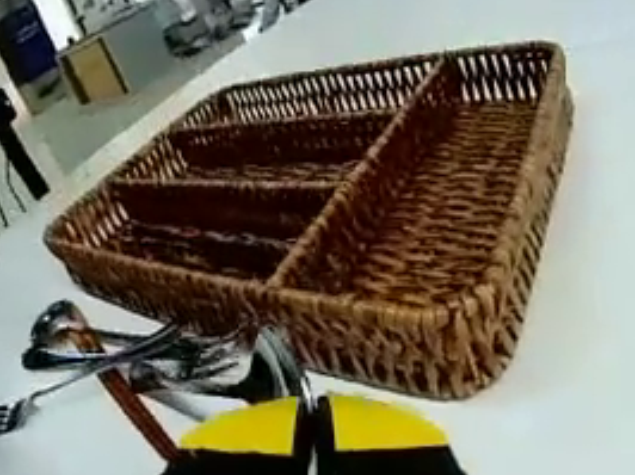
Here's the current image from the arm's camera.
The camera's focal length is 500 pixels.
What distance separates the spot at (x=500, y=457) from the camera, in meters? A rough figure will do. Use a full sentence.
The spot at (x=500, y=457) has a depth from the camera of 0.17 meters.

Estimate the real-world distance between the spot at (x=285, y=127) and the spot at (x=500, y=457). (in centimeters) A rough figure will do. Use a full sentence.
Taking depth into account, the spot at (x=285, y=127) and the spot at (x=500, y=457) are 29 centimeters apart.

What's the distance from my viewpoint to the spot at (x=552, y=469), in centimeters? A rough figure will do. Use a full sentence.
The spot at (x=552, y=469) sits 16 centimeters from the camera.

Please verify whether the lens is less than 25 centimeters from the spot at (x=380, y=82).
no

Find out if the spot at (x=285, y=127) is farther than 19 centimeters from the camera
yes

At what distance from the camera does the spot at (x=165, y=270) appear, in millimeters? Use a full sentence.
The spot at (x=165, y=270) lies at roughly 269 millimeters from the camera.

